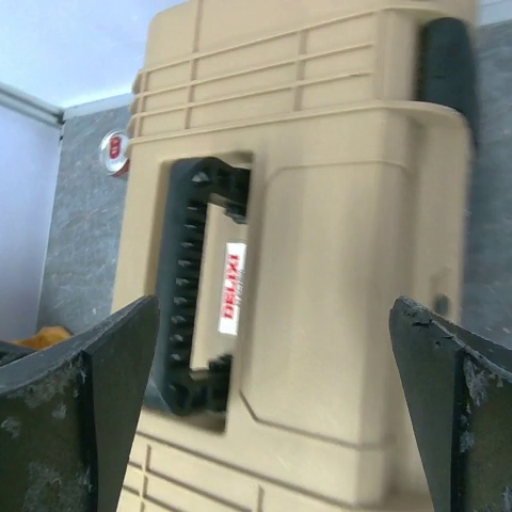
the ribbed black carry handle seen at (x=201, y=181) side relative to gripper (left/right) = left
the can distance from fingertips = 15.0 inches
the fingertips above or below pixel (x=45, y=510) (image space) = above
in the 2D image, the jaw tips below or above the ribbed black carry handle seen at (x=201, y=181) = below
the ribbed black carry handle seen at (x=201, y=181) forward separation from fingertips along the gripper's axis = 3.6 inches
